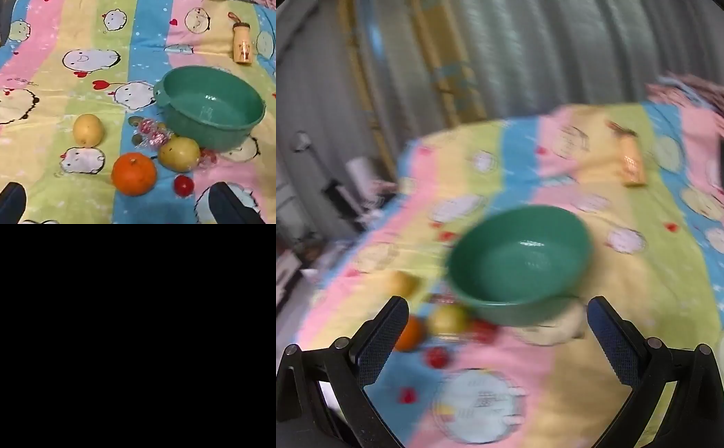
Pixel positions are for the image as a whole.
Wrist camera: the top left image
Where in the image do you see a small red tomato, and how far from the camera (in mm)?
(183, 185), 278 mm

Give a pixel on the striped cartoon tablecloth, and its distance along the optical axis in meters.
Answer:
(48,88), 0.463 meters

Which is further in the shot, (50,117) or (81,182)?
(50,117)

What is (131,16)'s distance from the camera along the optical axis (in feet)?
2.180

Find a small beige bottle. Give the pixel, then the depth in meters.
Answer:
(243, 43), 0.637 meters

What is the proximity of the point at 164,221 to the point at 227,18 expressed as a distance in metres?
0.688

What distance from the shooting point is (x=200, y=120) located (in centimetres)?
30.6

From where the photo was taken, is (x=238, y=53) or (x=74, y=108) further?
(x=238, y=53)

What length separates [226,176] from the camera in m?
0.309

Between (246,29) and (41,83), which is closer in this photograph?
(41,83)

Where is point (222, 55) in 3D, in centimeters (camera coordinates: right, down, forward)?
(30.2, -20.0, 71.6)

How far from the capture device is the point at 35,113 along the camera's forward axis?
1.297ft

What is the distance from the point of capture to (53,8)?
0.630 metres

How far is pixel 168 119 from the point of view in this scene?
0.375 metres

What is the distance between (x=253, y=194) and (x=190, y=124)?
151 mm

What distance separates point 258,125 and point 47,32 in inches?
26.37

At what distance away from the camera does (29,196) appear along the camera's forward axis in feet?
0.823

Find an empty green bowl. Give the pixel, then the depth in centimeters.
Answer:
(212, 108), 45.3 centimeters

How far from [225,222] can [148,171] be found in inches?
7.04

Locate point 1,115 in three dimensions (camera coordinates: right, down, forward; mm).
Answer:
(-274, 5, 377)

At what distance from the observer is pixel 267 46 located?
70.6 cm

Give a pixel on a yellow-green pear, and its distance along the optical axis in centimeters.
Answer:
(179, 154), 29.6 centimeters
